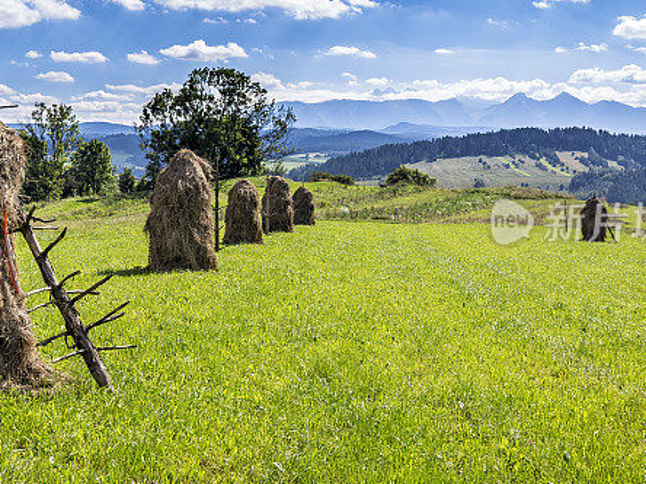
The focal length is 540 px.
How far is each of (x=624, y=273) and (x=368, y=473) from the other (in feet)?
86.5

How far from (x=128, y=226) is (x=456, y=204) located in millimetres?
46784

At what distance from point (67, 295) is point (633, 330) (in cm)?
1447

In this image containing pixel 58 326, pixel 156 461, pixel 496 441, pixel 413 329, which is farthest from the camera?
pixel 413 329

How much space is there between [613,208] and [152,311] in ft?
224

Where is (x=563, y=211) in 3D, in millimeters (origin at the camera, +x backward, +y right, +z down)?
(-66460, 26416, -3570)

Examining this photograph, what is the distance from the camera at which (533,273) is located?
26.2m

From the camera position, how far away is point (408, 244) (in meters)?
35.7

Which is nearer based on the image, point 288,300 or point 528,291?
point 288,300

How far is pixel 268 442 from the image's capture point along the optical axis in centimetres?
703

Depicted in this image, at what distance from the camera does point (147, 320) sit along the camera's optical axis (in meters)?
12.5

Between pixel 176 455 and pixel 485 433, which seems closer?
pixel 176 455

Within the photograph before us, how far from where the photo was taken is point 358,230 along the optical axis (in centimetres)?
4644

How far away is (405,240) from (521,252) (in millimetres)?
7192

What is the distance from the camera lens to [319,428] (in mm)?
7697

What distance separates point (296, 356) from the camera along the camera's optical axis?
421 inches

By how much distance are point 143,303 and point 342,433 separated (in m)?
8.70

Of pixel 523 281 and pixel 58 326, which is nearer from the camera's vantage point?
pixel 58 326

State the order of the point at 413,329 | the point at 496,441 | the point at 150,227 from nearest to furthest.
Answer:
the point at 496,441
the point at 413,329
the point at 150,227

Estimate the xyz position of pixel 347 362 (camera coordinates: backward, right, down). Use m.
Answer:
(-10.65, 0.38, 2.30)

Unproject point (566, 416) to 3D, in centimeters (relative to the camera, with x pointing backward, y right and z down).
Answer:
(-918, 363, 267)

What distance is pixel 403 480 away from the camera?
651 centimetres

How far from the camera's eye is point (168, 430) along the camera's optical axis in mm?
6853
